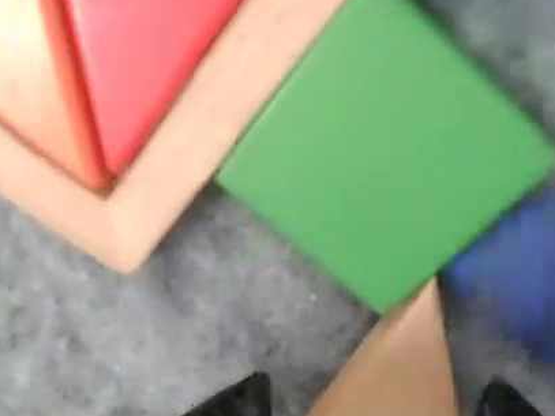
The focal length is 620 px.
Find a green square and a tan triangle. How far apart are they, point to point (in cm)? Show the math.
Green square: at (386, 154), depth ≈ 8.7 cm
Tan triangle: at (392, 400), depth ≈ 10.6 cm
Difference across the image ≈ 3.8 cm
Depth difference = 10.6 − 8.7 = 1.9 cm
Straight-line distance = √(difference across the image² + depth difference²) = √(3.8² + 1.9²) = 4.2 cm
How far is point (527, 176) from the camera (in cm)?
8.7
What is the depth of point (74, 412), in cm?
12.9
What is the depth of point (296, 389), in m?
0.12
